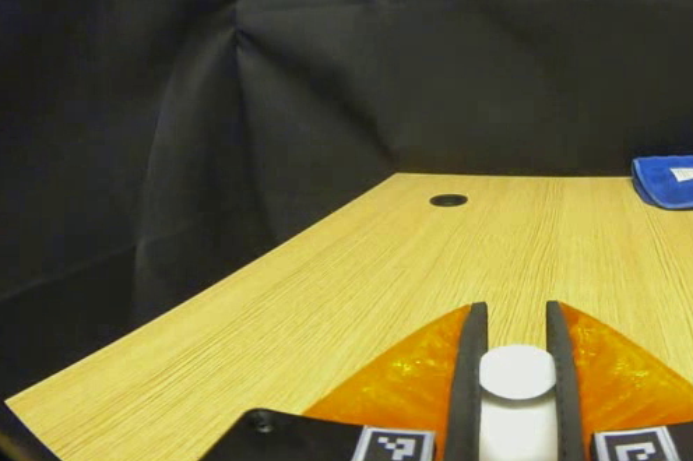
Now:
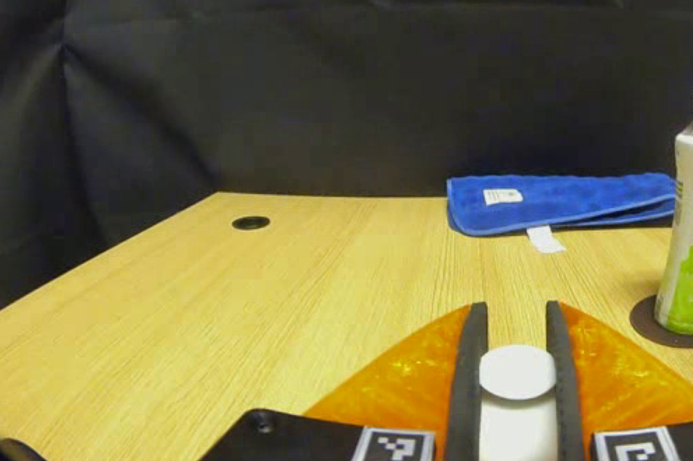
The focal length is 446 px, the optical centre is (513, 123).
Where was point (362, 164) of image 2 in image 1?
[554, 145]
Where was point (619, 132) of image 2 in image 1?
out of view
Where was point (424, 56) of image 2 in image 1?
[619, 44]
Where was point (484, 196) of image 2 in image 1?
[673, 173]
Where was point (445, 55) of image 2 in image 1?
[639, 43]
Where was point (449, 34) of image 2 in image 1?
[643, 23]
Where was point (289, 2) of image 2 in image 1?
out of view
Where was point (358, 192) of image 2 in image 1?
[547, 171]
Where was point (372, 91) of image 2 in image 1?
[568, 76]
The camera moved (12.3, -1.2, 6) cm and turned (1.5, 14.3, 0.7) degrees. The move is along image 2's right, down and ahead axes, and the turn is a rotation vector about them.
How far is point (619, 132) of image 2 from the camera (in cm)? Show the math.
In image 1: out of view, so can't triangulate
Estimated depth ≈ 67.3 cm
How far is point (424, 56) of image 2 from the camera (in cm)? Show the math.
In image 1: (619, 44)
Lens distortion: too large to triangulate
Estimated depth ≈ 63.7 cm
